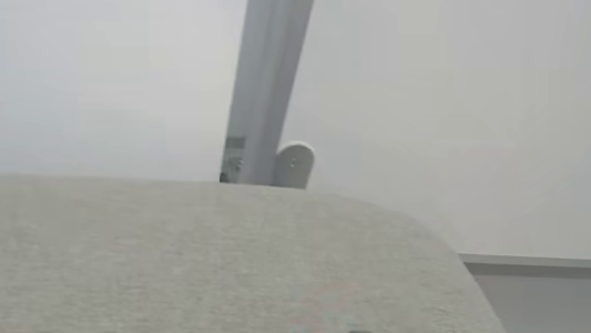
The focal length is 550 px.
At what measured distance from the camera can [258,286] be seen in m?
0.33

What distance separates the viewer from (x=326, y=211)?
42.1cm

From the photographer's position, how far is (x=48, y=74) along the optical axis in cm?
48.6

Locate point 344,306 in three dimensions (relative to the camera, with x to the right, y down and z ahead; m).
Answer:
(0.031, 0.087, 0.334)

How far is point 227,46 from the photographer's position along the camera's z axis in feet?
1.73

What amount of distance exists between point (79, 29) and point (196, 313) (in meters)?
0.30

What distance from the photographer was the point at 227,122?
0.58m

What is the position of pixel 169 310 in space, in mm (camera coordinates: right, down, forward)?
(-69, 80, 290)

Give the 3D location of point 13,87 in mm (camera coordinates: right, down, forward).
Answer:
(-254, -73, 481)

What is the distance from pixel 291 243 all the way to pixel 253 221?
31mm

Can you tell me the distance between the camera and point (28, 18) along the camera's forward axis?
454 mm

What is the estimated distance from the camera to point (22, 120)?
500 millimetres

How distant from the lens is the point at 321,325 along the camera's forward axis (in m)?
0.31

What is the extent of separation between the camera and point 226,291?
0.32m

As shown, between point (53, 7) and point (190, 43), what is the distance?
0.399 ft
